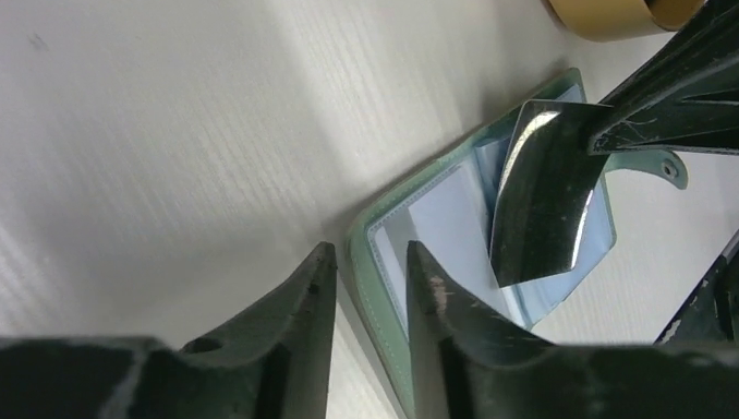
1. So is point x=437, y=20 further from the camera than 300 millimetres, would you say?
no
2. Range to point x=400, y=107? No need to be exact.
I'd say 177 millimetres.
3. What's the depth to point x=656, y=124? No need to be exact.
182 millimetres or so.
